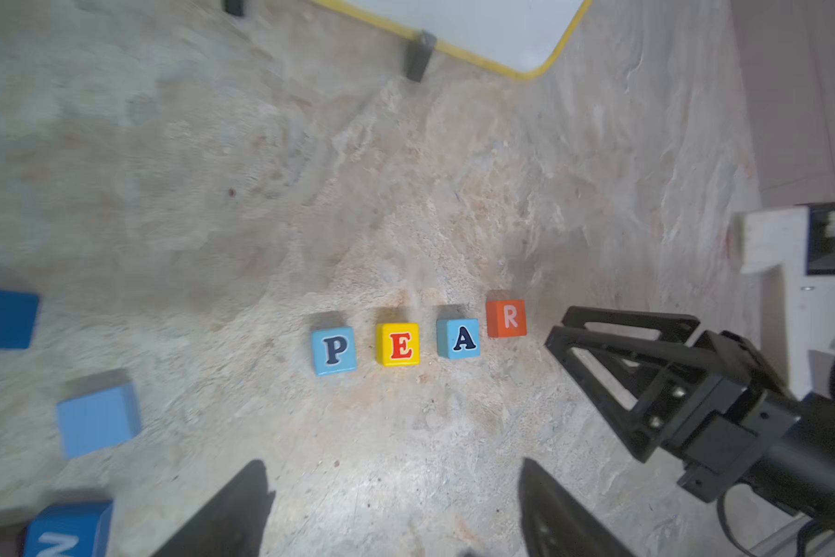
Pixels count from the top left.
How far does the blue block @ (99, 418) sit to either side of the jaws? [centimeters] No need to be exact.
Around 16 centimeters to the left.
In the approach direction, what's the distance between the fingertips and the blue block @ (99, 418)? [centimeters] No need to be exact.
Approx. 6 centimeters.
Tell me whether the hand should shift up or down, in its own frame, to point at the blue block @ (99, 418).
You'd move down.
